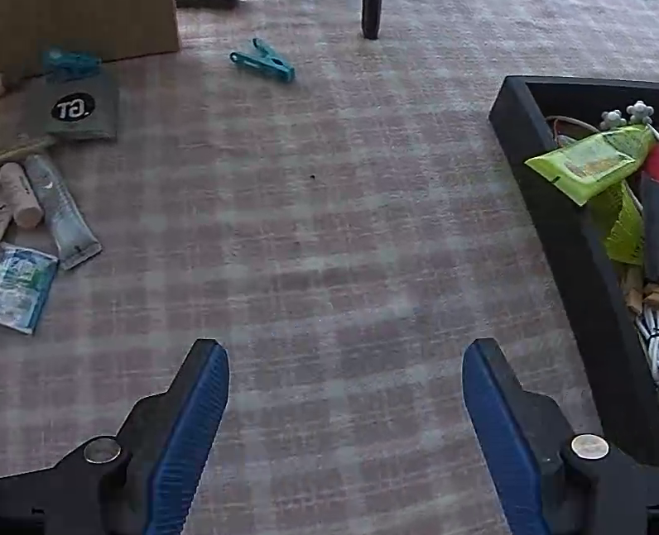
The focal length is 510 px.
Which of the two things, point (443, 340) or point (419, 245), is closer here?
point (443, 340)

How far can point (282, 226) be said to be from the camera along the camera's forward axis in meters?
0.325

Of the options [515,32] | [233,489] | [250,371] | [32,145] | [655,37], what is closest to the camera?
[233,489]

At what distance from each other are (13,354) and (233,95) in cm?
24.6

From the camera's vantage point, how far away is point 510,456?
3.31 inches

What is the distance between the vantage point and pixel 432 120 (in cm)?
37.9

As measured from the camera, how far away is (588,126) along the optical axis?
36.6 centimetres

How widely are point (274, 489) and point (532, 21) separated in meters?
0.493

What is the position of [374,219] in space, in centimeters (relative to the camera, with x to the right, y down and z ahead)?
(3.0, -3.1, 33.3)

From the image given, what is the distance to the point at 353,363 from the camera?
0.950 ft

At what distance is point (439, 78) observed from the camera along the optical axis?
15.77 inches

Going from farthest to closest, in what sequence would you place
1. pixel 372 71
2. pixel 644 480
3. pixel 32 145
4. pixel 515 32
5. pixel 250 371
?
pixel 515 32
pixel 372 71
pixel 32 145
pixel 250 371
pixel 644 480

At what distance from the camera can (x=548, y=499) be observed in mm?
70

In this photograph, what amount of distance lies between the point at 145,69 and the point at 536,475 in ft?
1.335

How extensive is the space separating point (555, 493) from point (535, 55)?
1.521 feet

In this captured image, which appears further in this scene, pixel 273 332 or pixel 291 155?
pixel 291 155

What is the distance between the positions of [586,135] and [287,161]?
24.7 centimetres

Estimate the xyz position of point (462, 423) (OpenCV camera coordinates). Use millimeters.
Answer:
(76, 92, 278)

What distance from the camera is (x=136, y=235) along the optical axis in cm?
31.2

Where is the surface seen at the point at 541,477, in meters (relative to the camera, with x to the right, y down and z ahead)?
(0.034, 0.035, 0.073)

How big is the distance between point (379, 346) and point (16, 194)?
0.256 meters

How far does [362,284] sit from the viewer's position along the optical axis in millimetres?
312
